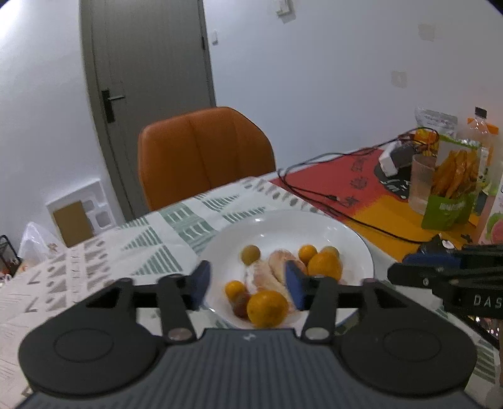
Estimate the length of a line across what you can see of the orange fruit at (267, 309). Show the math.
True span ≈ 3.8 cm
Edges: (246, 309), (288, 309)
Apparent span = 288 - 246 = 42 px
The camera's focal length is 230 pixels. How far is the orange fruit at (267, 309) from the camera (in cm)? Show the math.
Distance from the camera = focal length × true span / apparent span = 230 × 3.8 / 42 = 20.8 cm
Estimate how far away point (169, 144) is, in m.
0.674
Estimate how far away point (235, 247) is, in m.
0.314
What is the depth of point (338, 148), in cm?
91.0
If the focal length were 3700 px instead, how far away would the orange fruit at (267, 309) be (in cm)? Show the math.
Distance from the camera = focal length × true span / apparent span = 3700 × 3.8 / 42 = 334.8 cm
